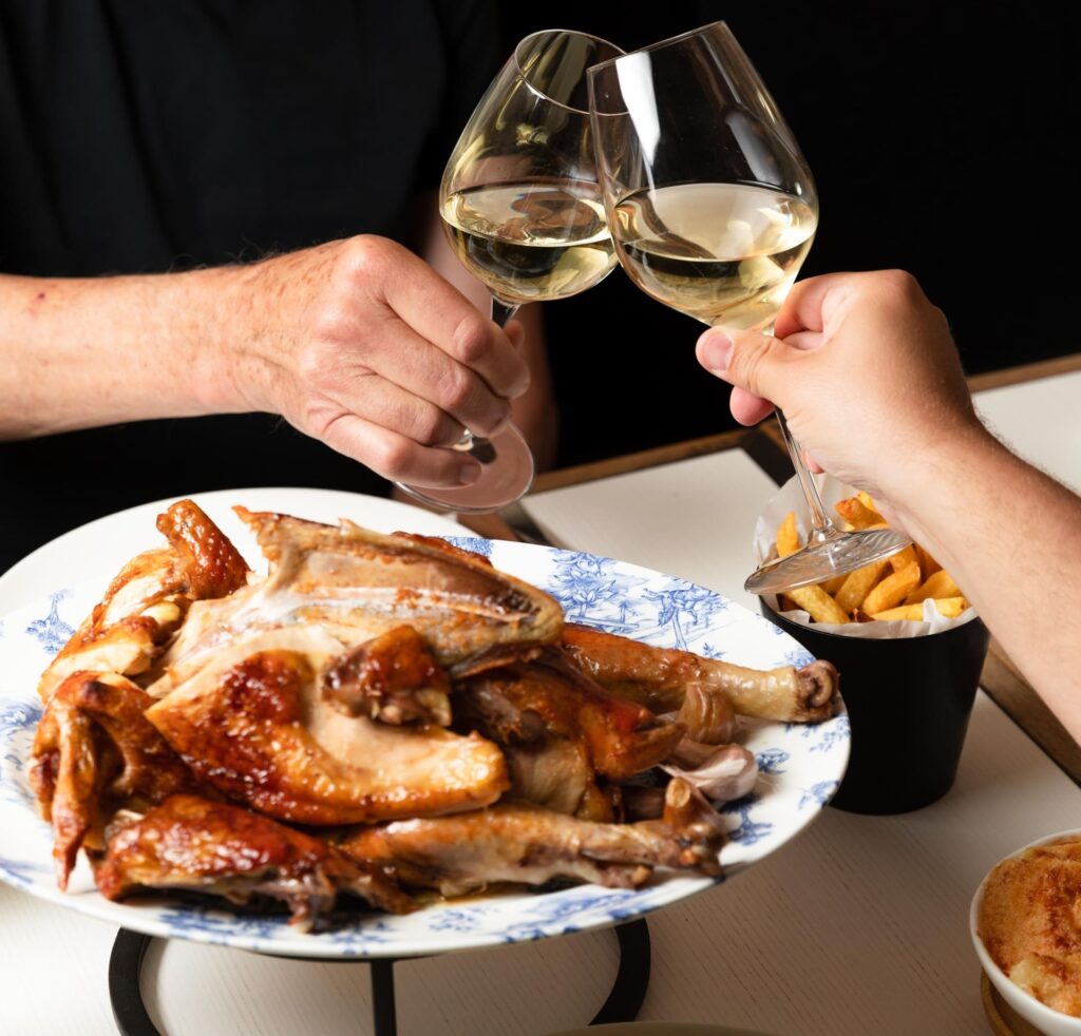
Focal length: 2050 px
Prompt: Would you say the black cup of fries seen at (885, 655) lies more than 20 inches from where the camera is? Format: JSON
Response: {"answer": true}

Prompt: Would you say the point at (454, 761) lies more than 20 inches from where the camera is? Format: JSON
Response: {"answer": true}

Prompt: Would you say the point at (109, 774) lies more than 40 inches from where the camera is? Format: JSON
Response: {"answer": false}

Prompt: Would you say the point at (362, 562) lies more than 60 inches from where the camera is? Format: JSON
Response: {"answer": false}

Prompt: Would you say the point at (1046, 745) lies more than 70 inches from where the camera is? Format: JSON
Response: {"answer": false}

